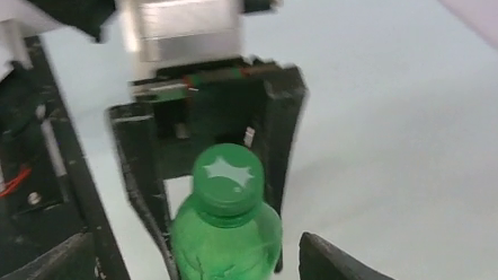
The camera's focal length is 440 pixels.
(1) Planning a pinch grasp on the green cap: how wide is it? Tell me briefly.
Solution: Looks like 0.029 m.
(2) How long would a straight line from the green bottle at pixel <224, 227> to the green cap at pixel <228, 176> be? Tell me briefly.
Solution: Around 0.027 m, point to point.
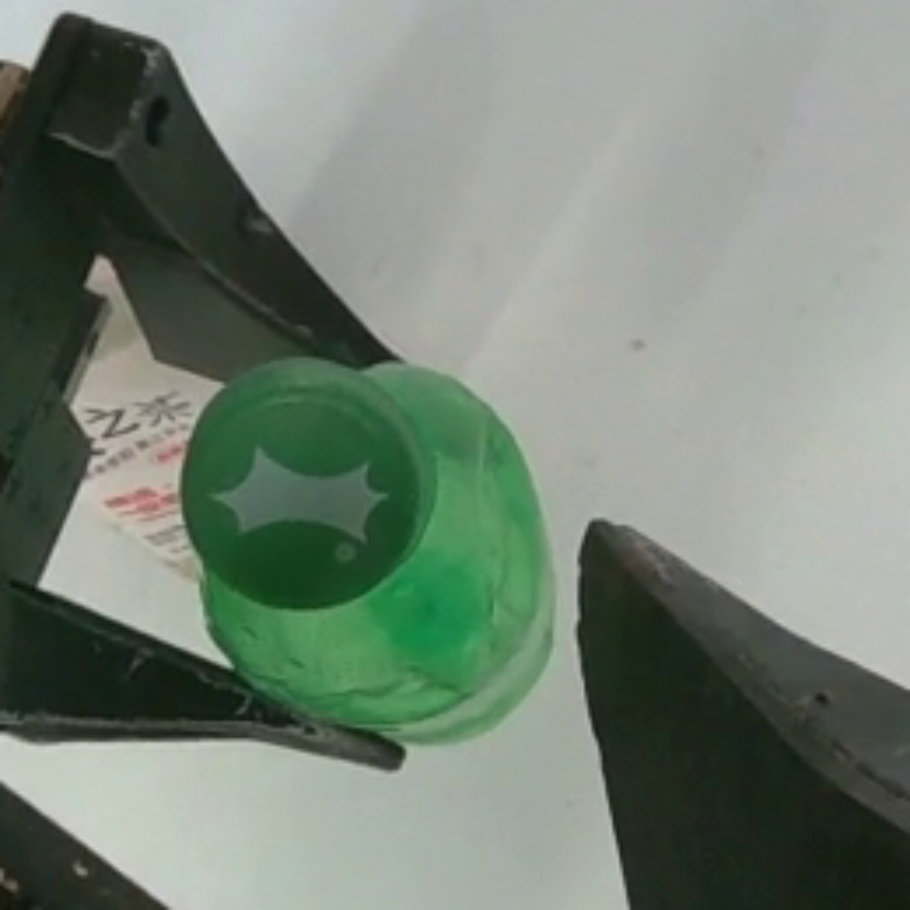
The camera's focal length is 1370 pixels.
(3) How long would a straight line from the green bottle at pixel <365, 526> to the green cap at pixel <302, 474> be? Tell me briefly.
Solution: Around 0.010 m, point to point.
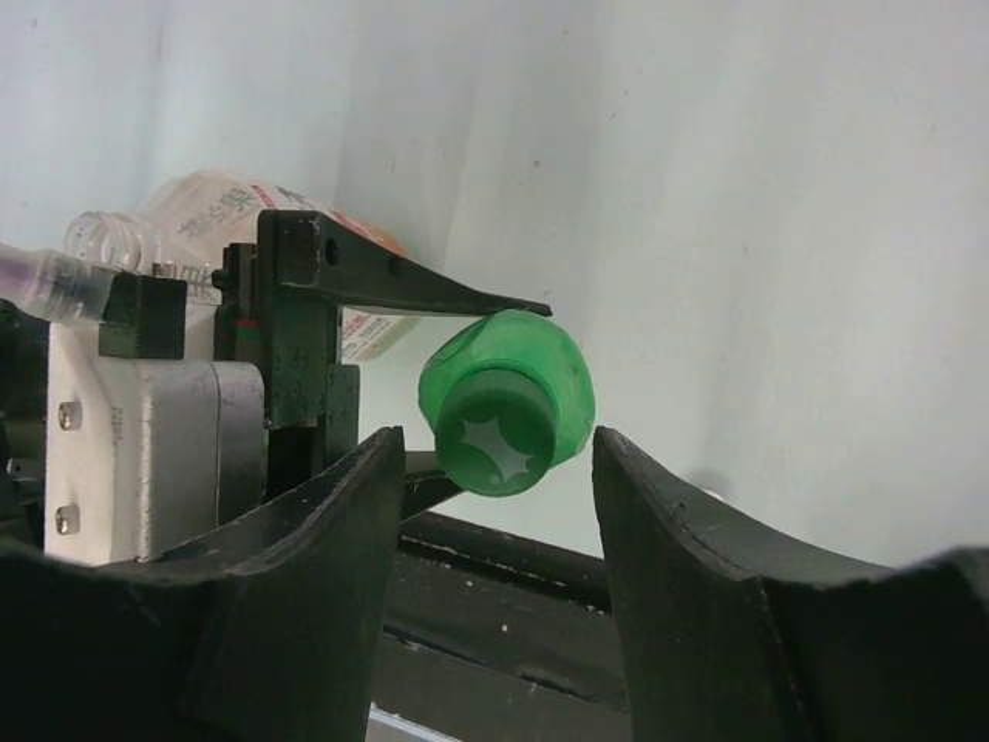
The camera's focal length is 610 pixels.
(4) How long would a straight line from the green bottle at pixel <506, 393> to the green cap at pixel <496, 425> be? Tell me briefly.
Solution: Around 0.008 m, point to point.
